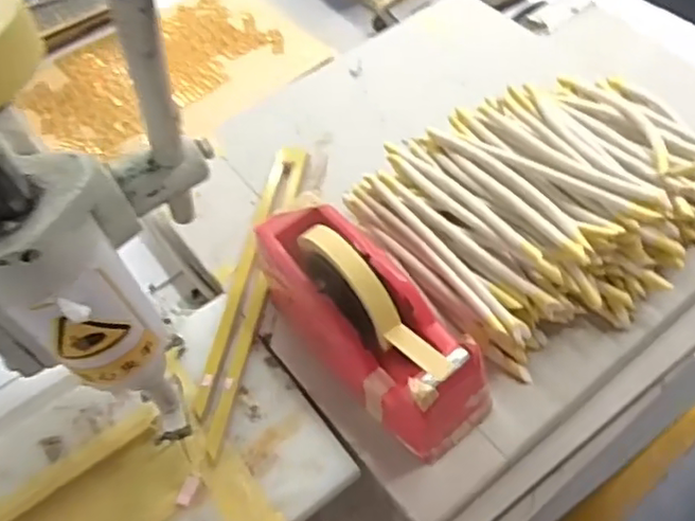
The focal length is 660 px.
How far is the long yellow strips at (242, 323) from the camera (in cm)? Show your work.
Endpoints: (295, 148), (202, 448)
Physical span ≈ 27.6 cm
Span in the image = sqrt((295 - 202)^2 + (448 - 148)^2) = 314 px
Distance = focal length * physical span / span in the image = 660 * 27.6 / 314 = 58.0 cm
